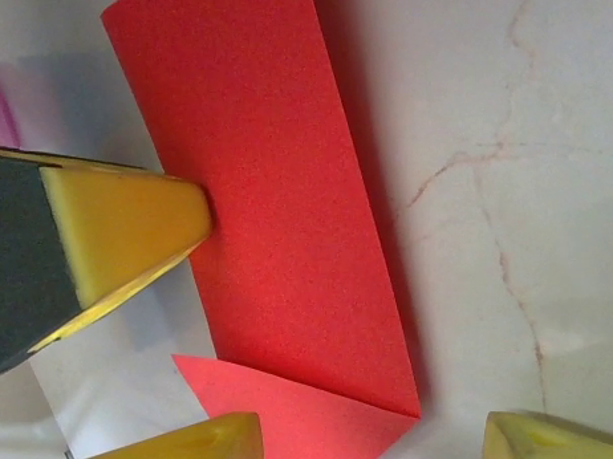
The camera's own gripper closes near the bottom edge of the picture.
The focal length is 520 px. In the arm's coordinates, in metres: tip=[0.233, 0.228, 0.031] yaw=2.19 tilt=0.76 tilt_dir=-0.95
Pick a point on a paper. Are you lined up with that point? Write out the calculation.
Paper: at (219, 43)
Where the gripper would land if lowered vertically: (443, 382)
Offset right in the image ≈ -0.064 m
Offset up in the image ≈ 0.062 m
Image right, in the arm's axes = (cos(yaw), sin(yaw)) = (cos(2.19), sin(2.19)) = (-0.580, 0.814)
Image up, in the arm's axes = (-sin(yaw), cos(yaw)) = (-0.814, -0.580)
Move = offset right × image right + offset up × image up = -0.064 × (-0.580, 0.814) + 0.062 × (-0.814, -0.580) = (-0.013, -0.088) m
Target = tip + move = (0.233, 0.228) + (-0.013, -0.088) = (0.220, 0.140) m
Length of the move = √((-0.013)² + (-0.088)²) = 0.089 m
Lined up (within 0.02 m)? 0.089 ≥ 0.02, so no
